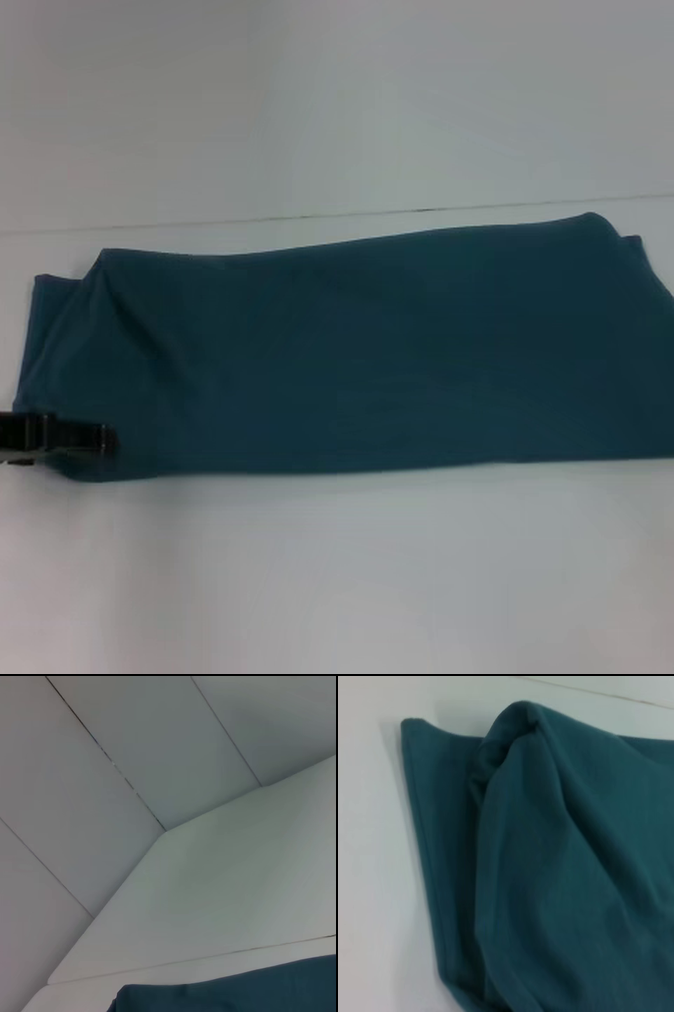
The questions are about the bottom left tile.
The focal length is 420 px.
**In this picture, how far from the camera is the shirt at <281, 987>?**
0.466 m.

**Note to self: check how much farther the spot at pixel <110, 806> is from the camera than the spot at pixel <195, 709>.**
0.215 m.

**Range to the spot at pixel <269, 723>?**
0.949 m.

**What distance is there between the shirt at <281, 987> and the spot at pixel <195, 709>?**
0.736 m.

**What's the distance between the spot at pixel <269, 723> and the spot at pixel <110, 806>?**
0.513 m.

**How far does the camera sit from the spot at pixel <94, 884>?**
1.159 m.

**what is distance between the spot at pixel <151, 777> and the spot at pixel <45, 768>**
0.286 m.

**For this image, determine the depth of the spot at pixel <45, 768>.**
1.123 m.

